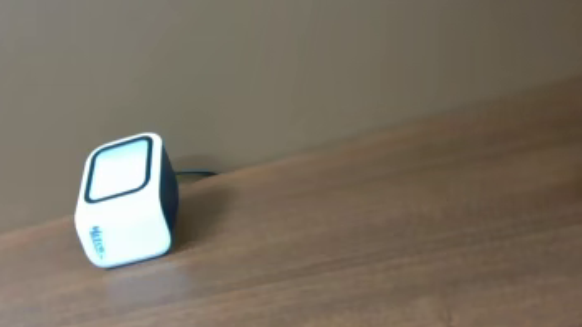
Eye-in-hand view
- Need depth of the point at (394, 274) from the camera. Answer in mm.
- 401 millimetres
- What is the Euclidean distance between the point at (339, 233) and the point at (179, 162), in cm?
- 25.6 centimetres
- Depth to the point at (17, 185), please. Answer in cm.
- 64.3 centimetres
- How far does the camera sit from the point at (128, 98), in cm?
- 60.5 centimetres
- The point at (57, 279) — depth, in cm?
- 51.9 centimetres
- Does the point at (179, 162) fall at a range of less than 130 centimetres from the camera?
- yep
